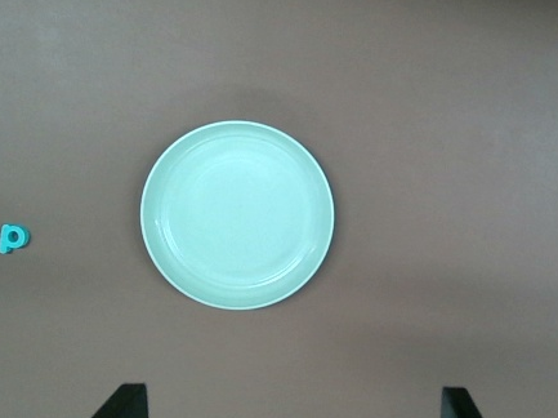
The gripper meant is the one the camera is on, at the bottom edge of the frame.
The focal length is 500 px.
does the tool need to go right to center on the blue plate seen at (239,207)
no

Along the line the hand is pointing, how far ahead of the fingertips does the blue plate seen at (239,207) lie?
Something like 38.0 centimeters.

